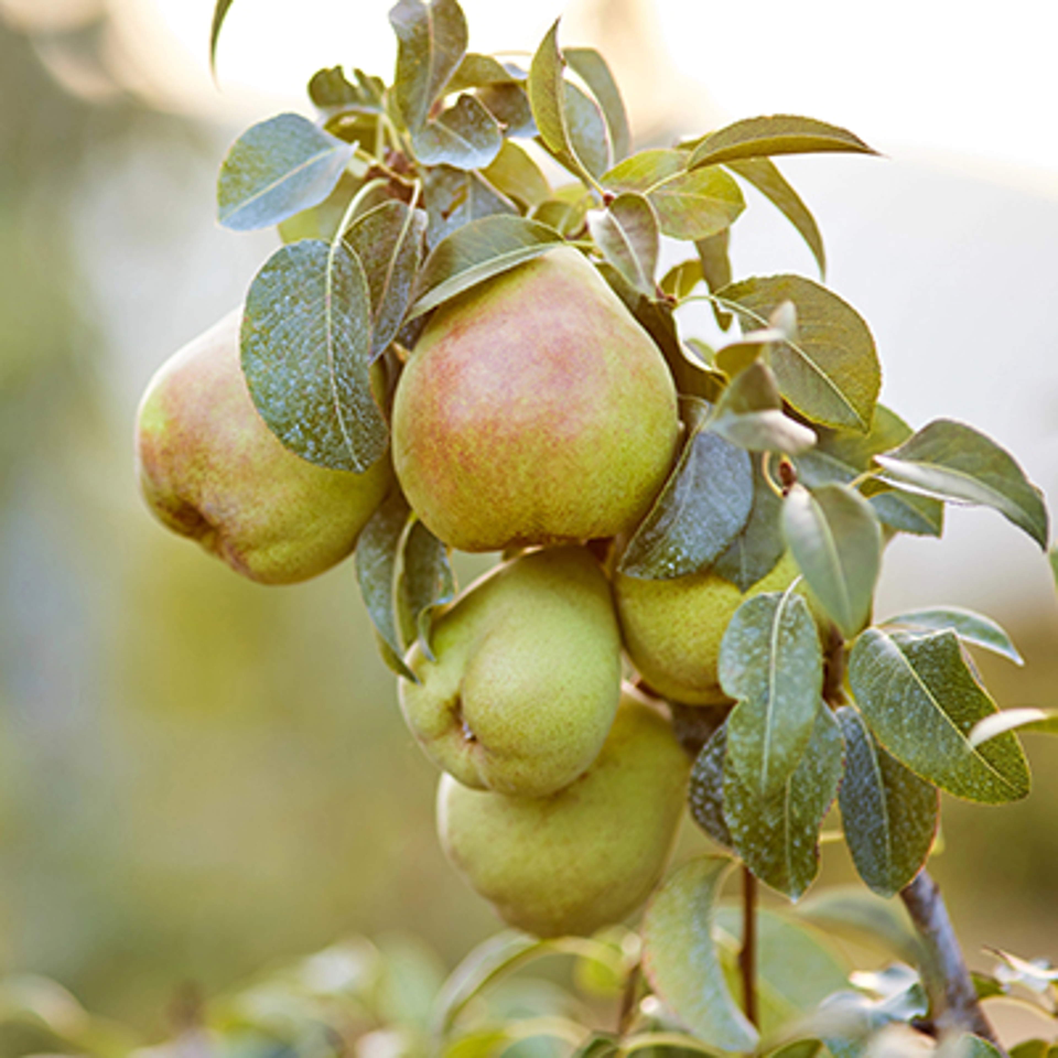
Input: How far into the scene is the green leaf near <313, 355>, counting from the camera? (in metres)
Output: 0.40 metres
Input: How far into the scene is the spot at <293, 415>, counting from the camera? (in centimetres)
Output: 40 centimetres
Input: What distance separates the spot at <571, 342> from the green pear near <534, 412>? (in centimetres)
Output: 2 centimetres
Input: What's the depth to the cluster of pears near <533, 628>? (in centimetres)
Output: 43 centimetres
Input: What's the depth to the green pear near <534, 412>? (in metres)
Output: 0.40 metres
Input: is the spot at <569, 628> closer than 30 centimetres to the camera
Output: No
